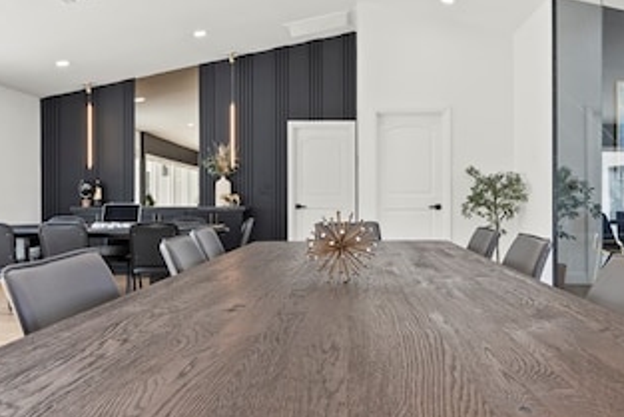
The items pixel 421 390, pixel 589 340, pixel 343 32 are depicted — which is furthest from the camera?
pixel 343 32

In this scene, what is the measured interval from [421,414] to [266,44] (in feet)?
24.4

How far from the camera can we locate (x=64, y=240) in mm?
5258

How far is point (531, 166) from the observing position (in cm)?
608

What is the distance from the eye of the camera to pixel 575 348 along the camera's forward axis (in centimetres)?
96

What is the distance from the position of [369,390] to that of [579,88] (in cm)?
509

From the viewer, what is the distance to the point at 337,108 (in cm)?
783

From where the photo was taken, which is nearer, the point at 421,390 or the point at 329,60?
the point at 421,390

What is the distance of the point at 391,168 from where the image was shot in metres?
6.71

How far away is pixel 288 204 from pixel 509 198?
2.82 meters

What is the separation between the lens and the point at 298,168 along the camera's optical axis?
775 centimetres

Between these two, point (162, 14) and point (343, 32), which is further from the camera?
point (343, 32)

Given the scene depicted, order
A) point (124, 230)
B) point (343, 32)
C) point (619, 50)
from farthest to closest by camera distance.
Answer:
point (343, 32)
point (124, 230)
point (619, 50)

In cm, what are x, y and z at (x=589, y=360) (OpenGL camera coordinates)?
(43, -23, -89)

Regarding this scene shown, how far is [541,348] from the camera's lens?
0.97m

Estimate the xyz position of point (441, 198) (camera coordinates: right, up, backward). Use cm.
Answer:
(147, 11, -667)

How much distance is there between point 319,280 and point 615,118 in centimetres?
387

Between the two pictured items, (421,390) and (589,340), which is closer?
(421,390)

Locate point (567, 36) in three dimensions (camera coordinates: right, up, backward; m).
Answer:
(2.33, 1.56, -5.33)

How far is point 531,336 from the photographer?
3.47ft

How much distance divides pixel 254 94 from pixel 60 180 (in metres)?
2.82

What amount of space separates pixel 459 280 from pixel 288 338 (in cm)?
86

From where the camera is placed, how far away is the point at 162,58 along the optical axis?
758 cm
